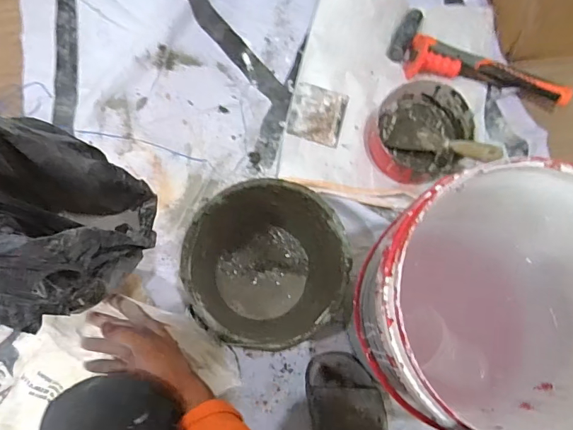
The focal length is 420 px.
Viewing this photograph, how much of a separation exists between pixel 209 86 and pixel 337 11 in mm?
301

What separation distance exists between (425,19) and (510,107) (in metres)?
0.260

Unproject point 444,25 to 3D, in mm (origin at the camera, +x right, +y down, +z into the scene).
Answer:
(328, -390, 955)

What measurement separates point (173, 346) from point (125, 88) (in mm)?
629

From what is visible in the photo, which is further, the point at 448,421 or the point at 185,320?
the point at 185,320

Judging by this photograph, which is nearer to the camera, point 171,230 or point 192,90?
point 171,230

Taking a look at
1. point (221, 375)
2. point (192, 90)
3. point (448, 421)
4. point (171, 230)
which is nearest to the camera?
point (448, 421)

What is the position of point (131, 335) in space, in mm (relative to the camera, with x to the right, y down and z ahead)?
(-177, 138, 455)

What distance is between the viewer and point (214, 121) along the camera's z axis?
2.906 ft

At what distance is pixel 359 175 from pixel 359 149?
5.7cm

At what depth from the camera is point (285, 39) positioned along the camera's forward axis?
0.945 m

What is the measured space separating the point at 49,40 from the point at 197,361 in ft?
2.543

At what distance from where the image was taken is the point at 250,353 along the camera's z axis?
28.82 inches

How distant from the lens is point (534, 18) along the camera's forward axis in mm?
894

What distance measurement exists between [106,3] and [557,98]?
3.188 feet

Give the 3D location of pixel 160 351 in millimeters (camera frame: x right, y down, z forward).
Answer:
(-143, 155, 451)

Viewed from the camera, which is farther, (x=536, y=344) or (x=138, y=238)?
(x=536, y=344)

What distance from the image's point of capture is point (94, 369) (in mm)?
477

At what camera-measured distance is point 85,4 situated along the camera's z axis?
955 mm

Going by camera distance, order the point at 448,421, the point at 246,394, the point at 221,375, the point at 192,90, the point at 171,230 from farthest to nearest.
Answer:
the point at 192,90, the point at 171,230, the point at 246,394, the point at 221,375, the point at 448,421

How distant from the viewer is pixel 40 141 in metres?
0.341

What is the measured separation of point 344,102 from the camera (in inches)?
35.06

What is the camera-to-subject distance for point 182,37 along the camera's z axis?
0.928 metres
